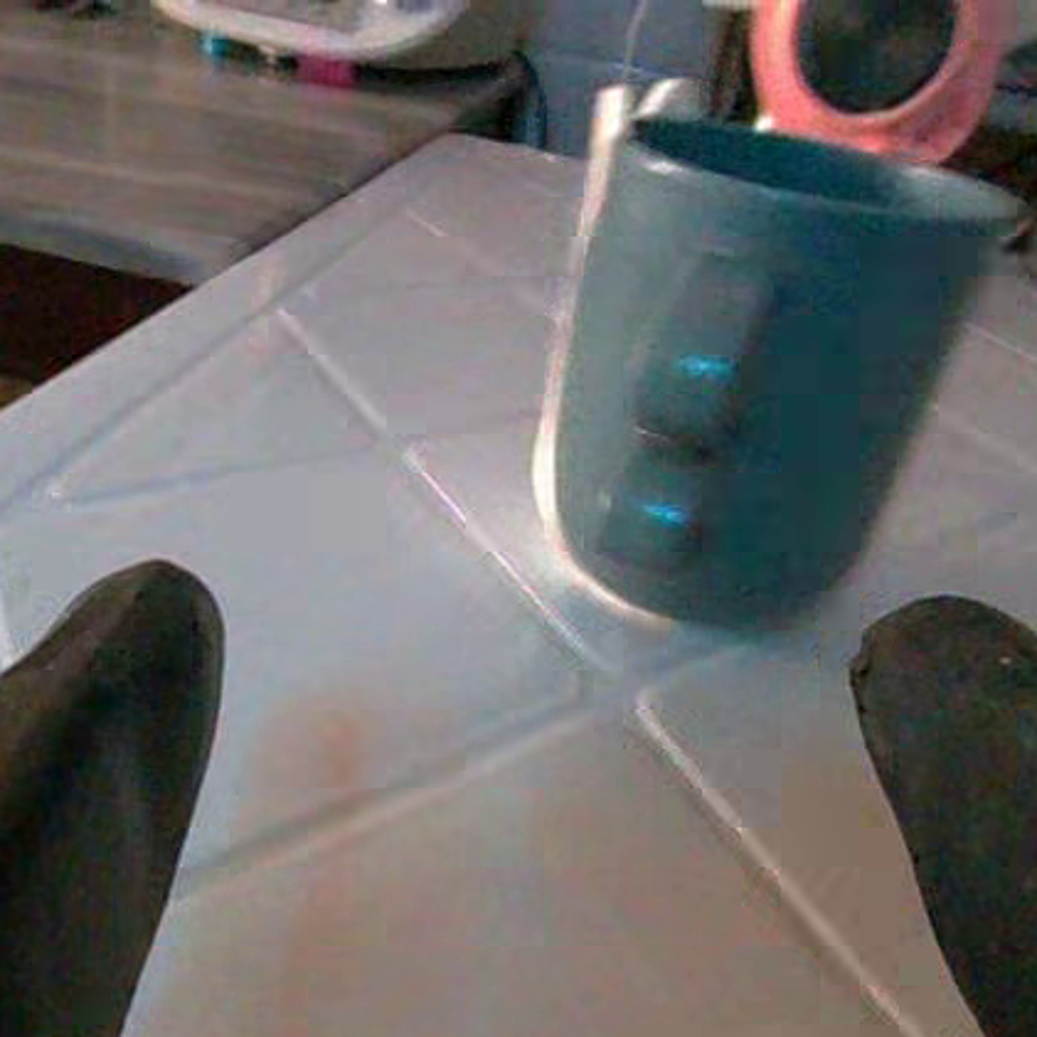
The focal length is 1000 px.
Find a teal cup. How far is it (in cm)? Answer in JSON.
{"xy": [774, 289], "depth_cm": 15.6}
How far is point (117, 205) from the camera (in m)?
0.405
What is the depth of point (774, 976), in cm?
13.8
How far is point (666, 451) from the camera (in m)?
0.175
